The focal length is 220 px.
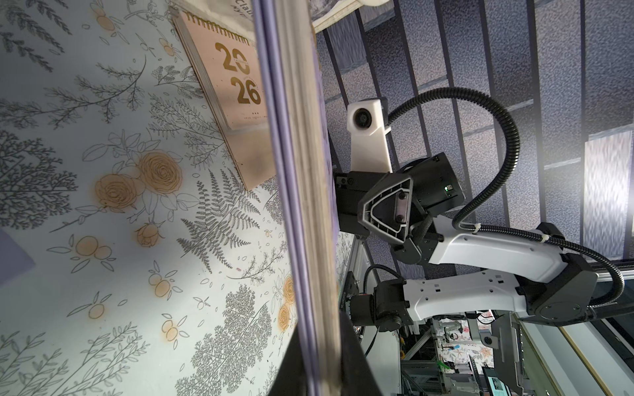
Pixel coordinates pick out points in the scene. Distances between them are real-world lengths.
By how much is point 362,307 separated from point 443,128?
19.46 inches

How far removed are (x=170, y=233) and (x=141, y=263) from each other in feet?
0.109

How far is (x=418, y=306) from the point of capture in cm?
46.2

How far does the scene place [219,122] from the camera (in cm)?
29.8

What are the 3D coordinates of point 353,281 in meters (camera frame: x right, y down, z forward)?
(0.093, 0.222, 0.619)

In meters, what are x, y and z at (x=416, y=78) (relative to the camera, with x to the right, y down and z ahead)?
(0.255, -0.296, 0.591)

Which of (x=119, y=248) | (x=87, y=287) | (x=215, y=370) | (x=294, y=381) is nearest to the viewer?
(x=294, y=381)

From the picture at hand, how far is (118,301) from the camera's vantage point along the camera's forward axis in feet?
0.536

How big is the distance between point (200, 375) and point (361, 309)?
38.5 centimetres

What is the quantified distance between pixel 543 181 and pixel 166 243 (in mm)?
848

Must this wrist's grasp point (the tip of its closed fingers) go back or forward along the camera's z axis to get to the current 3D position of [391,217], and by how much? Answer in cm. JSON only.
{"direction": "forward", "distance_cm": 12.6}

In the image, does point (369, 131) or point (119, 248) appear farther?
point (369, 131)

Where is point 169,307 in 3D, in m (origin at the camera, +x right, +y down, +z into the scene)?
(-0.132, 0.091, 0.194)

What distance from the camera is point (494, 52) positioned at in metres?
0.527

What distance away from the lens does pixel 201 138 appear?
26.7 cm

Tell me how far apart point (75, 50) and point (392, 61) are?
2.012ft

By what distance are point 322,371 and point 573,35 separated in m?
0.784

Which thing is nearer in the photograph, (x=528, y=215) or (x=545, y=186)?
(x=545, y=186)

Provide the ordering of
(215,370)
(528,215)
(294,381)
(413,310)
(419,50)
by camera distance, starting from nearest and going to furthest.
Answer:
(294,381) → (215,370) → (413,310) → (419,50) → (528,215)

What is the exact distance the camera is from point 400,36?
0.568 metres

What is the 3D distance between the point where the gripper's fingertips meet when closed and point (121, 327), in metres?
0.165

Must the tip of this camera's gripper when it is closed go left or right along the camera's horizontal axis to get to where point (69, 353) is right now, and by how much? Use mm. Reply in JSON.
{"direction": "left", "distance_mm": 155}

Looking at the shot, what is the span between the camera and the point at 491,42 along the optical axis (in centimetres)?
52.2

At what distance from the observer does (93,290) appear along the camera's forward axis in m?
0.154

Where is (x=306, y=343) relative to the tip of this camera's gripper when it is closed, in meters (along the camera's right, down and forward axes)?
(-0.004, -0.013, -0.034)

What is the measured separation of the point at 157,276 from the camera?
19.1cm
